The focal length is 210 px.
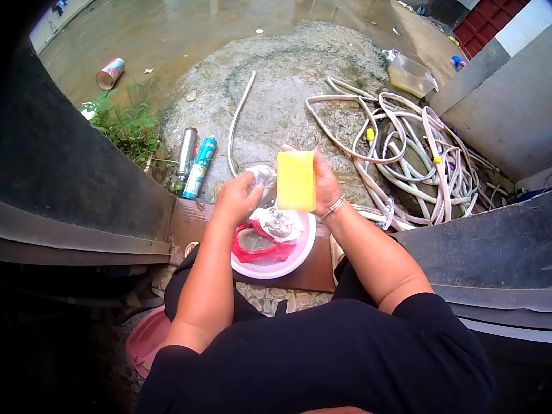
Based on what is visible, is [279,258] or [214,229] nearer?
[214,229]

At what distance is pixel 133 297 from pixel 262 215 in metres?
0.67

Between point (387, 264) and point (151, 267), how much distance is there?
2.710ft

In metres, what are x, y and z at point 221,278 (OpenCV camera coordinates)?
(-0.087, 0.110, 0.313)

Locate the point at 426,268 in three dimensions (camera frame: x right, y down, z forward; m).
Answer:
(0.465, 0.193, 0.521)

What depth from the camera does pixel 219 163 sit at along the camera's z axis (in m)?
0.94

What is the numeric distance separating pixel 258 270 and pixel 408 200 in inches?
30.97

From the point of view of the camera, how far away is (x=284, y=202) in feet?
1.24

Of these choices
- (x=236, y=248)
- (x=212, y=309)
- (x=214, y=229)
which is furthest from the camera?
(x=236, y=248)

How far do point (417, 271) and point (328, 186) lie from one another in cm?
21.4

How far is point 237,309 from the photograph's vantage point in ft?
1.49

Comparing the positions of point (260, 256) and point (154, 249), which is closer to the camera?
point (154, 249)

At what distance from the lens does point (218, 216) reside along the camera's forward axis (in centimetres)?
36.0

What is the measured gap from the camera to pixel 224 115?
3.319ft

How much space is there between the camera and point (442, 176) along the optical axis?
833 mm

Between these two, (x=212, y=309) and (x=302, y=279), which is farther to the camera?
(x=302, y=279)

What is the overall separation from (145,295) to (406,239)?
41.76 inches

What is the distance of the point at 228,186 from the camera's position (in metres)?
0.39

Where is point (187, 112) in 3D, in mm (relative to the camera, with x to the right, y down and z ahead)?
(-480, -496, 978)

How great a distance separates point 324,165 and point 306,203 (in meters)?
0.07

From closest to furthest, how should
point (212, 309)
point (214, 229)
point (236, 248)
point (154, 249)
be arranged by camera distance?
1. point (212, 309)
2. point (214, 229)
3. point (154, 249)
4. point (236, 248)

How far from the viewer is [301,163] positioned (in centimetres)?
35.6

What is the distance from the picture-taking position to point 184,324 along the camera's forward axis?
0.837 feet
